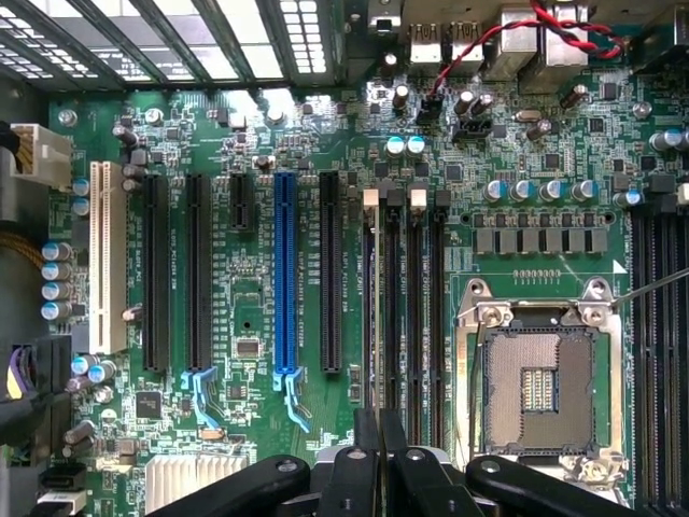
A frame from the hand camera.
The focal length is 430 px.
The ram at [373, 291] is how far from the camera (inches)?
8 in
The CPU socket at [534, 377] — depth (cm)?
19 cm
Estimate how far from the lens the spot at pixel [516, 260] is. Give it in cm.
20 cm
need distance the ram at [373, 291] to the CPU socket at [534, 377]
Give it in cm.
8 cm
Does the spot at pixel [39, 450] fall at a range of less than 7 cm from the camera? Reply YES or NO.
NO
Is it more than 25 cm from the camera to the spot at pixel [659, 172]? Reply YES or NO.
NO
